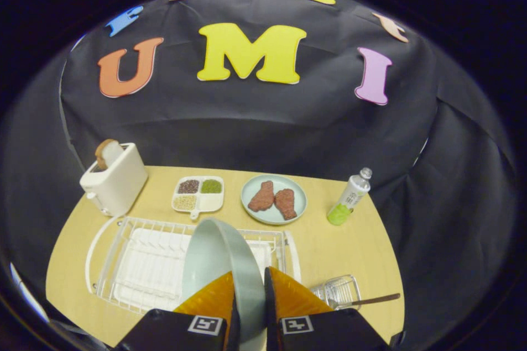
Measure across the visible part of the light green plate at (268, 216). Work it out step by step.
Real size ~ 20.7 cm
Edges: (241, 199), (306, 199)
Size in the image = 306 - 241 = 65 px
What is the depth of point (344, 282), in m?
0.356
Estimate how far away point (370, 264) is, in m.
0.404
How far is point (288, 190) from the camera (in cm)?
58.1
